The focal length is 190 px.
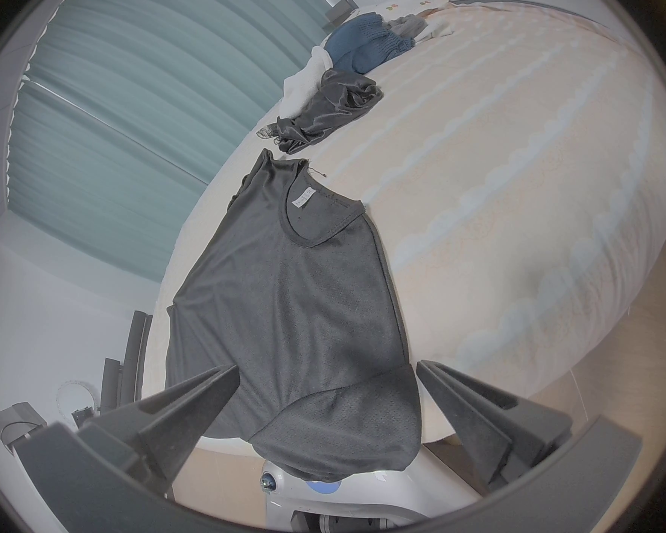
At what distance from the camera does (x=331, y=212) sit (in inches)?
8.12

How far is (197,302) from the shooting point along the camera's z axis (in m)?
0.362

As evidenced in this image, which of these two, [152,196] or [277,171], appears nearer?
[277,171]

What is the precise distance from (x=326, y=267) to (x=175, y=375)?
44.4cm

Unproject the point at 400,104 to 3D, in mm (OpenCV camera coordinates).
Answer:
(94, -220, 213)

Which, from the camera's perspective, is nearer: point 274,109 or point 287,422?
point 287,422

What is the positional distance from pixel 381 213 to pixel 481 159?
0.097 meters

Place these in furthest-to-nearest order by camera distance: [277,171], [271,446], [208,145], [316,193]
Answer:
[208,145] > [277,171] > [316,193] > [271,446]

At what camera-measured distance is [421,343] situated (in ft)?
0.357

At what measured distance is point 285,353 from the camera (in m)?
0.164

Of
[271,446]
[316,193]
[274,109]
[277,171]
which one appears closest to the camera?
[271,446]

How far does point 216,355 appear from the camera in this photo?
233mm

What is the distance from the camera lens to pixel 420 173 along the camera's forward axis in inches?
6.11

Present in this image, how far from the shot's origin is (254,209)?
1.100 ft

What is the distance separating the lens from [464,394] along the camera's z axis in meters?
0.056

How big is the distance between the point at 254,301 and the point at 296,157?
0.878 ft

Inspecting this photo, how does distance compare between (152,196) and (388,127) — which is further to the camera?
(152,196)

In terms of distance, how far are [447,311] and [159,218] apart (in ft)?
7.550

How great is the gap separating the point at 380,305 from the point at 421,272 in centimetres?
3.6

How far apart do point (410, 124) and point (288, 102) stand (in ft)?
0.912

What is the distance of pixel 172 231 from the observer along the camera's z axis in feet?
5.377

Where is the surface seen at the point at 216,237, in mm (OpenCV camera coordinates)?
(-277, -70, 419)

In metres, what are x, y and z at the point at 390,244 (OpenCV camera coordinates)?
(0.044, -0.017, 0.149)
